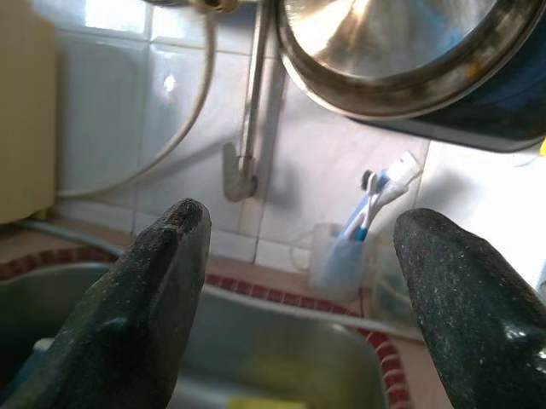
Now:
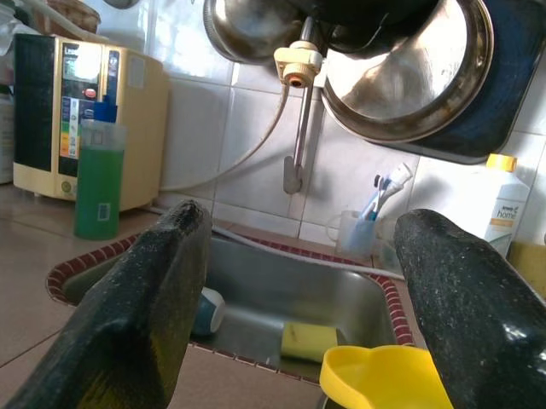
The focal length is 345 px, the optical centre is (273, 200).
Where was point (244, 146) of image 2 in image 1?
[170, 129]
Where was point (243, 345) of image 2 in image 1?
out of view
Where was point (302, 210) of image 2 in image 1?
[259, 223]
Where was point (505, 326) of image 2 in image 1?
on the gripper
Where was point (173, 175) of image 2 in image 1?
[74, 175]
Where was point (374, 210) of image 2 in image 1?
[363, 226]
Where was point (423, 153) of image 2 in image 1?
[435, 136]
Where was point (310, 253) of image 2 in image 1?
[267, 291]
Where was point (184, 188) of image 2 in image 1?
[92, 193]
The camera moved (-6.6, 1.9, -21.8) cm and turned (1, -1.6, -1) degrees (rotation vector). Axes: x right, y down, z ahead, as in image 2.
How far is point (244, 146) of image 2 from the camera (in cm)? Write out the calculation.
In image 1: (170, 129)
Lens distortion: small
Corrected for the turn = (170, 129) rotated by (-1, 1.6, 1) degrees = (182, 134)
Parallax in x = 182 - 244 = -62 px
Pixels from centre = 182 - 273 = -91 px
Depth = (focal length × move right - pixels from centre × move ahead) / parallax = (345 × (-6.6) - (-91) × (-21.8)) / (-62) = (-2277 - 1983.8) / (-62) = -4260.8 / (-62) = 68.7 cm
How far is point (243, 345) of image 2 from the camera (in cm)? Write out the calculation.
In image 1: out of view, so can't triangulate
Estimated depth ≈ 58.4 cm
